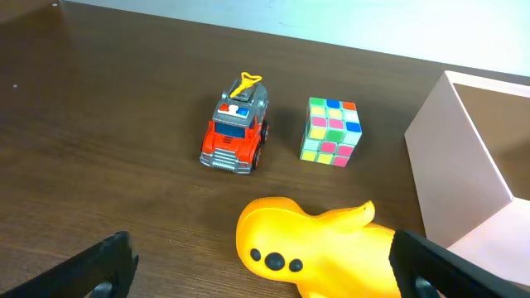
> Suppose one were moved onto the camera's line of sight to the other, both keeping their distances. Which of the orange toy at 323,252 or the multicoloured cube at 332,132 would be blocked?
the multicoloured cube
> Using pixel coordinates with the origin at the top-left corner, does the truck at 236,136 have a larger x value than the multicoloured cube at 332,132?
no
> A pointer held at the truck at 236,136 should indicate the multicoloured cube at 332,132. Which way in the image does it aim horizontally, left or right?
right
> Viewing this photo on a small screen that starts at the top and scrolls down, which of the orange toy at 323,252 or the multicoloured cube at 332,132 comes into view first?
the multicoloured cube
